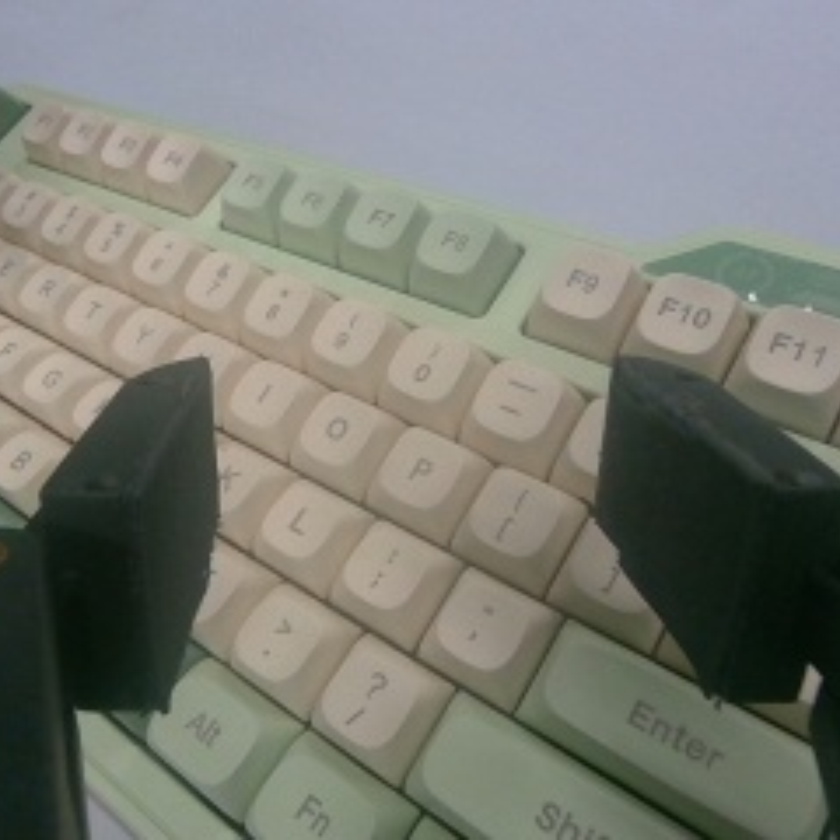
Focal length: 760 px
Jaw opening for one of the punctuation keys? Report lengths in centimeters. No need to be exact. approximately 2cm
